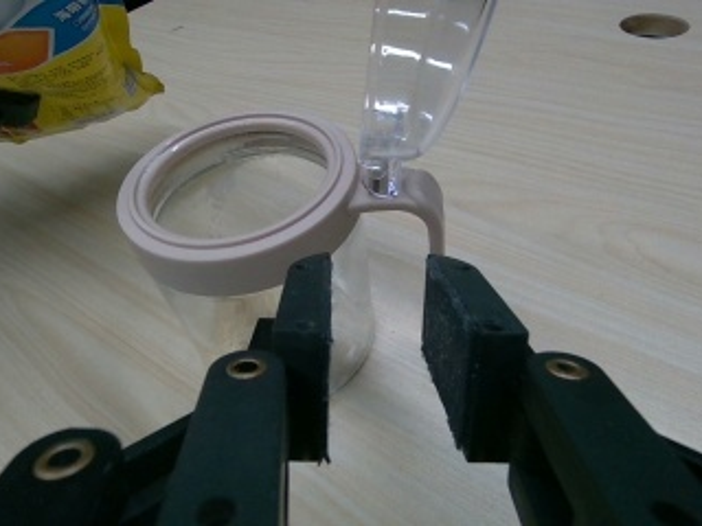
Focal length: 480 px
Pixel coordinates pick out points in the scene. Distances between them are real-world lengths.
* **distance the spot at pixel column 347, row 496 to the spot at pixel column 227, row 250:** 4.1 inches
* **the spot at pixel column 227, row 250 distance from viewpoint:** 5.1 inches
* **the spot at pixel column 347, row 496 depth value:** 6.8 inches
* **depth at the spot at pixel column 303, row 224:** 5.3 inches
